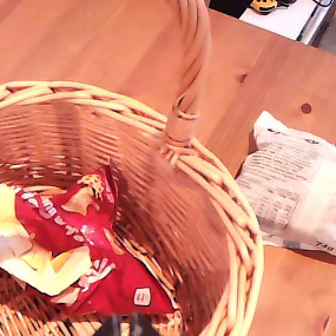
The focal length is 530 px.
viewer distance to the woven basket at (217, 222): 11.4 in
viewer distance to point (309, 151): 15.8 in
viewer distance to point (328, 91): 19.5 in
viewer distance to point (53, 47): 19.7 in
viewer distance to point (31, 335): 13.4 in
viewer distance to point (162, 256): 14.8 in
